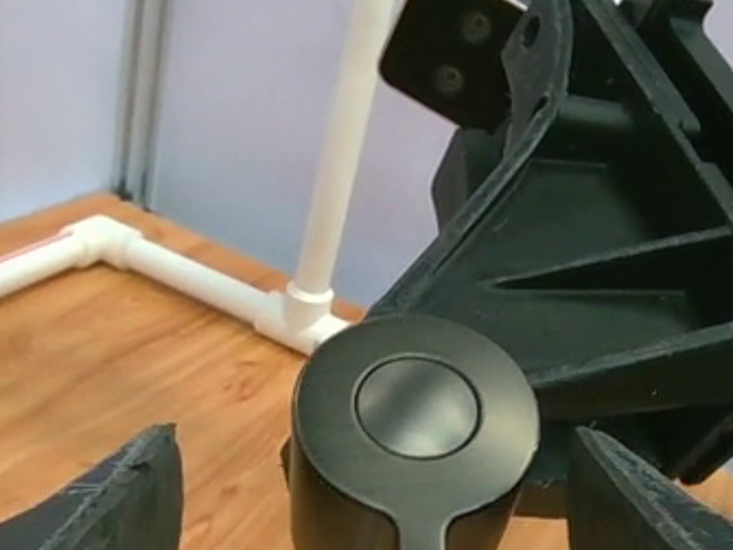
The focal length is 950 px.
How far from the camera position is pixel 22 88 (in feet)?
2.604

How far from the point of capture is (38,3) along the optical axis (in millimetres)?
779

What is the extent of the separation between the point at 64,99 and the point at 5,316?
25.6cm

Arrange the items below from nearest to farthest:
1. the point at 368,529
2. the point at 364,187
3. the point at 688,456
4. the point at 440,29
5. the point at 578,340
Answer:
the point at 368,529, the point at 578,340, the point at 688,456, the point at 440,29, the point at 364,187

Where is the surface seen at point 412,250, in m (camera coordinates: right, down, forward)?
(0.040, -0.020, 0.829)

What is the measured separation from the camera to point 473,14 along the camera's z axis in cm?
25.9

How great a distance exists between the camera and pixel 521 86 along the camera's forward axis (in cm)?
21.0

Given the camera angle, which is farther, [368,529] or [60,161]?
[60,161]

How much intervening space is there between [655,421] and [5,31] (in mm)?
702

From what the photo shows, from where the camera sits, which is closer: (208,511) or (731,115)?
(731,115)

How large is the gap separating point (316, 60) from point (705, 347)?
0.705 meters

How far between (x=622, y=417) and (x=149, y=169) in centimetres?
82.2

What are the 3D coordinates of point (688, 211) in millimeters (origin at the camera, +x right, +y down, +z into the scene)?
(61, -12, 180)

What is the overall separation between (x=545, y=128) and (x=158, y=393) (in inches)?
18.90

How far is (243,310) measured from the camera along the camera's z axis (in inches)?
28.05

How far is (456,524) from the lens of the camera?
10.4 cm

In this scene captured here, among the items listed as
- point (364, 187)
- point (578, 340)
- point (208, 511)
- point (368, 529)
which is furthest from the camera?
point (364, 187)

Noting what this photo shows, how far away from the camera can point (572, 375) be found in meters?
0.151

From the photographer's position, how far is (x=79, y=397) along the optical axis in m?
0.597

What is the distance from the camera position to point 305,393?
0.374ft

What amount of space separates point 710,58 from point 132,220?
72.2 centimetres

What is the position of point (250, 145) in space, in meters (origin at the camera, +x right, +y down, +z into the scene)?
(-0.107, -0.118, 0.887)

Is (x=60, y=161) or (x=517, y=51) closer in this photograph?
(x=517, y=51)
